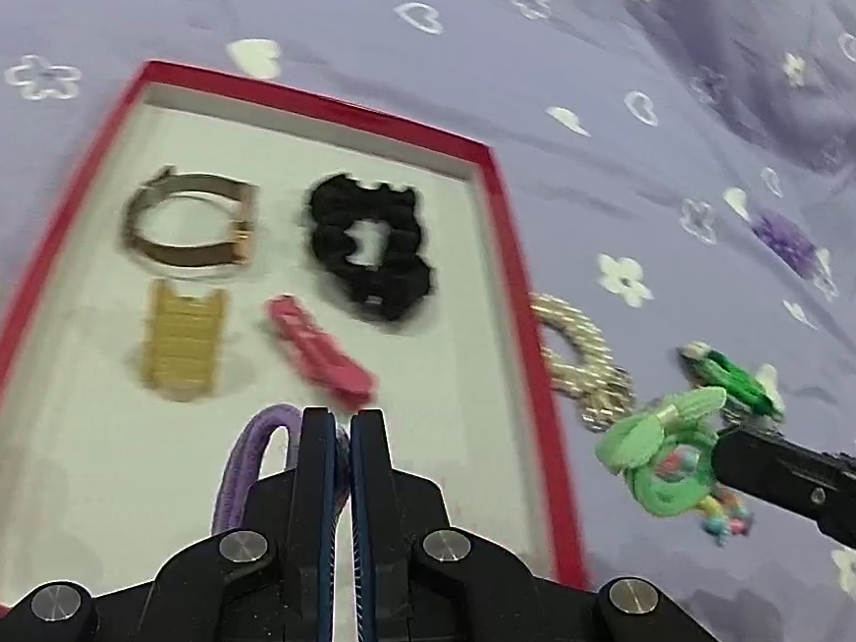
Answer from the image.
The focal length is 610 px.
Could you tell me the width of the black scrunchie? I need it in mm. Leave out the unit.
53
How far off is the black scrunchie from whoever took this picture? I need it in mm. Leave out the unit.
267
